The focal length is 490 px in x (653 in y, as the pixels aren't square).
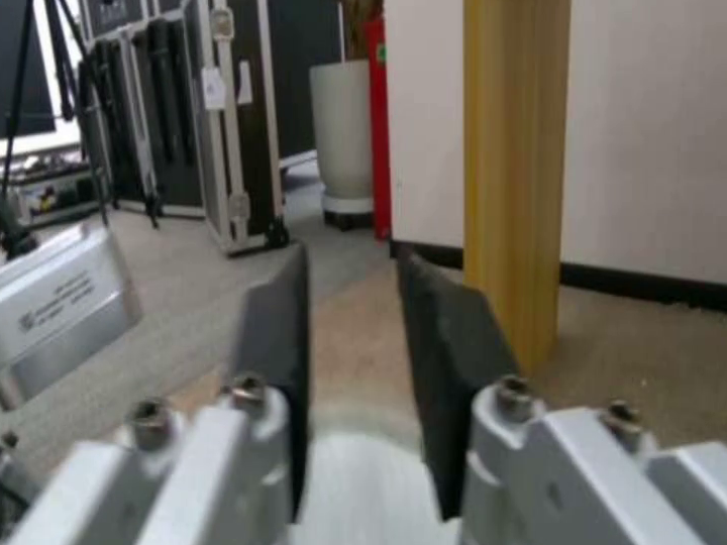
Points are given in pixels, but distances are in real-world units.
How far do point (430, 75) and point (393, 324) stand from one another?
530 millimetres

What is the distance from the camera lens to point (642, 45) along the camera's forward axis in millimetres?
1098

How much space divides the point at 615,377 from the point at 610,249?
0.336m

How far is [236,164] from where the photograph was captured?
1.678 meters

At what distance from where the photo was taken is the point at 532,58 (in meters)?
0.783

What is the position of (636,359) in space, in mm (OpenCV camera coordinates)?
(526, 127, 1001)

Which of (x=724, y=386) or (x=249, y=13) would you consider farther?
(x=249, y=13)

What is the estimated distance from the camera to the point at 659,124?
1.108 metres

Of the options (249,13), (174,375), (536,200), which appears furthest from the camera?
(249,13)

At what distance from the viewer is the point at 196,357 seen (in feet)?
3.821

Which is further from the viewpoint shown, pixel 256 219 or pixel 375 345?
pixel 256 219

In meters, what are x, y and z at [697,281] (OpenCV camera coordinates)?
(0.711, 0.014, 1.120)

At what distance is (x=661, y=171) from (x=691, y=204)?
77 millimetres

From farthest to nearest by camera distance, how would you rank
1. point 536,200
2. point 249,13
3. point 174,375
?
point 249,13
point 174,375
point 536,200

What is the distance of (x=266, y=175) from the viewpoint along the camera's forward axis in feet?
5.712

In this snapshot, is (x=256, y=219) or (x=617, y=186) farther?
(x=256, y=219)

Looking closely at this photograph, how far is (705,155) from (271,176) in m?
1.230

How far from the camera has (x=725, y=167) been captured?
1.058m

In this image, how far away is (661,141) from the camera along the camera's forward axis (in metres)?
1.112

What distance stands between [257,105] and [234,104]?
83 mm

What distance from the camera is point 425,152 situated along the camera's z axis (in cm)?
143.0

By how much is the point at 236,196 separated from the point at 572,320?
43.13 inches

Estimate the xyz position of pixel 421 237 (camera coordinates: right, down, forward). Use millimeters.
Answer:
(168, -79, 1484)
